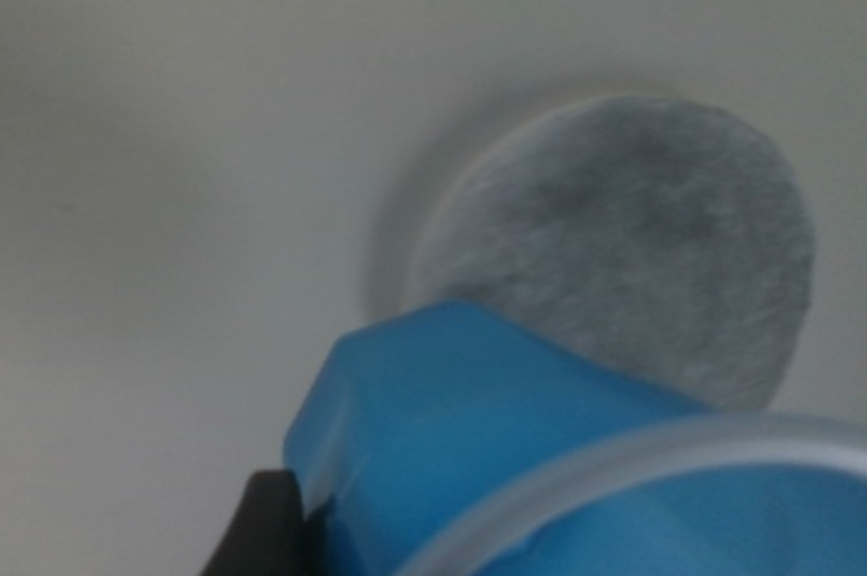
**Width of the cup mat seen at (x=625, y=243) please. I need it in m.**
About 0.059 meters, judging by the image.

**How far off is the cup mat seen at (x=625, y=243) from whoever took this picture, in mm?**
208 millimeters from the camera.

